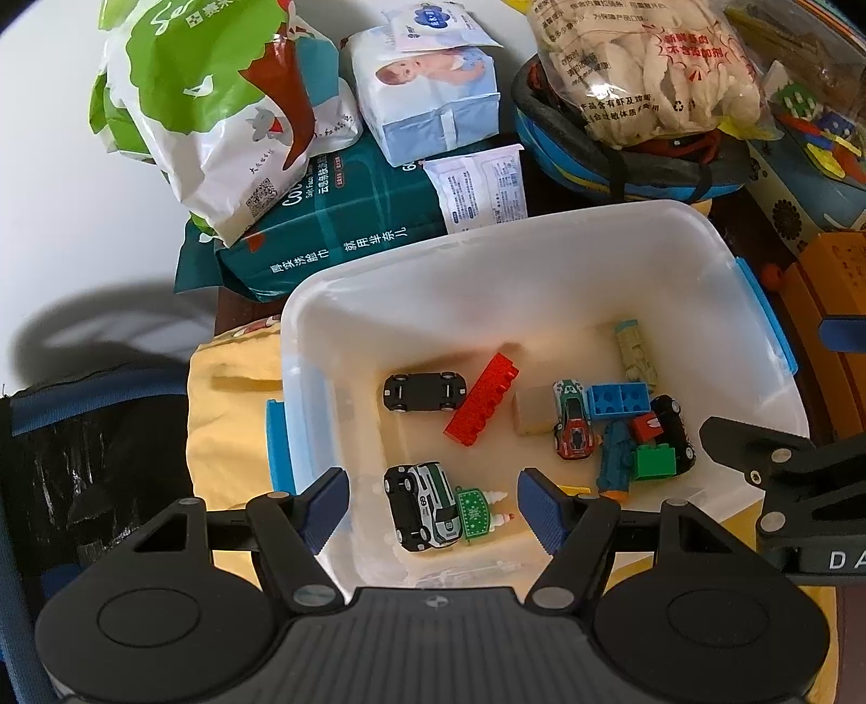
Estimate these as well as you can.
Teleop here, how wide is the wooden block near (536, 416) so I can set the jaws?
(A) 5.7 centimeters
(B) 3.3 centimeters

(B) 3.3 centimeters

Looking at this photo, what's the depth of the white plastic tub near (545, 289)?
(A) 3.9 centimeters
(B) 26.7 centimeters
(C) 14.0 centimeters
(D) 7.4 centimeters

(B) 26.7 centimeters

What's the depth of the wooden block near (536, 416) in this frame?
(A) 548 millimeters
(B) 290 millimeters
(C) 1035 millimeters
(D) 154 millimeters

(B) 290 millimeters

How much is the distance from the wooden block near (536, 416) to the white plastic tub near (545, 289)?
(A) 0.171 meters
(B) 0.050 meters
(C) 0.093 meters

(C) 0.093 meters

